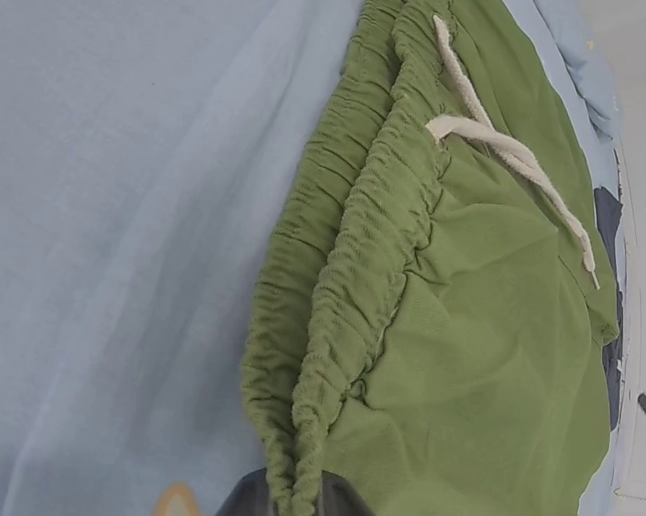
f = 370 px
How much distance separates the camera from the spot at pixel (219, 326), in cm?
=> 8.9 cm.
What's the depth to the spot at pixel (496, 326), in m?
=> 0.135 m.
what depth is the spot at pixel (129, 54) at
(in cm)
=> 8.0 cm.
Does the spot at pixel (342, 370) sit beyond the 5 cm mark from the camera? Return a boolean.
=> True
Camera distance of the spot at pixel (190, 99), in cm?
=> 9.1 cm.
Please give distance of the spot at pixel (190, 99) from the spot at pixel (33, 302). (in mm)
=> 63 mm.
